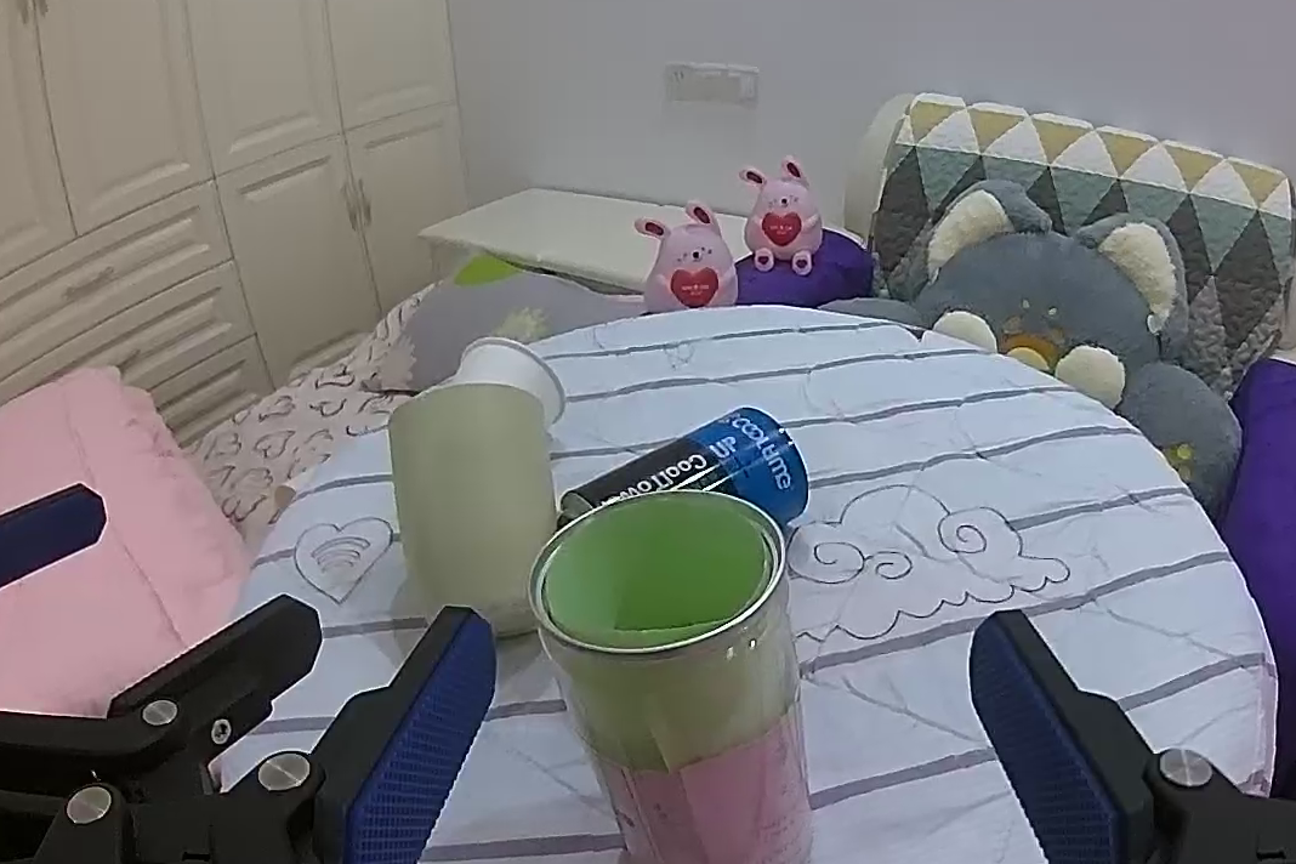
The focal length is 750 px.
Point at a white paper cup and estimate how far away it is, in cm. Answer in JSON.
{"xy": [496, 358], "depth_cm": 41.7}
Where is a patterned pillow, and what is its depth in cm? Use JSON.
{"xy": [1231, 210], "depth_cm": 84.8}
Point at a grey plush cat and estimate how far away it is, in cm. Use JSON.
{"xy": [1090, 310], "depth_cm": 86.4}
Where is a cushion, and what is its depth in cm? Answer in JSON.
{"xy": [489, 299], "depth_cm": 132.2}
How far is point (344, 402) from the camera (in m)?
1.344
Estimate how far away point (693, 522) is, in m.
0.203
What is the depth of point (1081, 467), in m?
0.414
